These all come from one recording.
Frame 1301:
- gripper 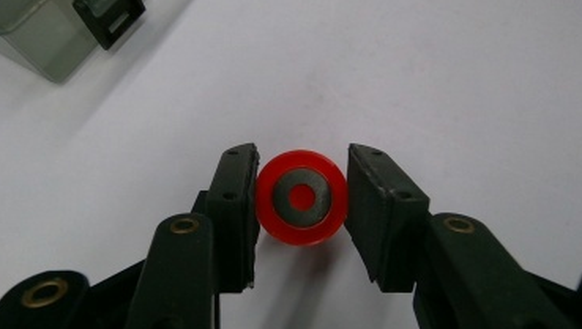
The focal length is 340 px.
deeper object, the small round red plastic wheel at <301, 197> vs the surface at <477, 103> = The surface at <477, 103>
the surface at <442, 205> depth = 12.7 cm
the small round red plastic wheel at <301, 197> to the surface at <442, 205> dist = 6.2 cm
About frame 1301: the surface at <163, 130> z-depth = 13.8 cm
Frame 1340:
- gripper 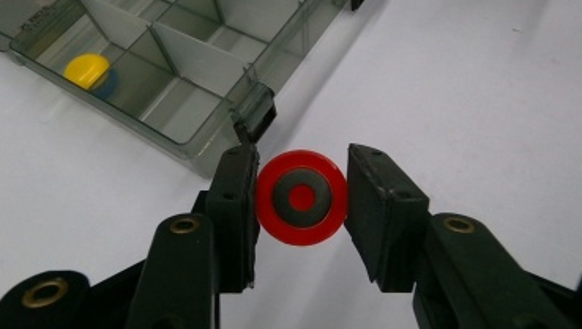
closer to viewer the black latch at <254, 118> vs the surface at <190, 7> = The black latch at <254, 118>
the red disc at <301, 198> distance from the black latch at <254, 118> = 8.3 cm
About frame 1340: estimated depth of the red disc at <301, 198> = 9.3 cm
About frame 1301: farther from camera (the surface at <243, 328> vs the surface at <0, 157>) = The surface at <0, 157>
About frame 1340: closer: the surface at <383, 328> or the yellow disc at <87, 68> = The surface at <383, 328>
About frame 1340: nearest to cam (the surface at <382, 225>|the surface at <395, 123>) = The surface at <382, 225>
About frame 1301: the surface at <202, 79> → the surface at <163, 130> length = 2.8 cm
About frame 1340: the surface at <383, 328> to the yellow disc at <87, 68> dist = 21.5 cm
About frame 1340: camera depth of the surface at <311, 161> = 9.4 cm
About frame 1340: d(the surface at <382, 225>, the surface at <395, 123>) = 12.4 cm
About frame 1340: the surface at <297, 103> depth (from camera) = 20.0 cm
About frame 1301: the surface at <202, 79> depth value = 14.8 cm
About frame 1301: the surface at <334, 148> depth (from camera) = 13.5 cm
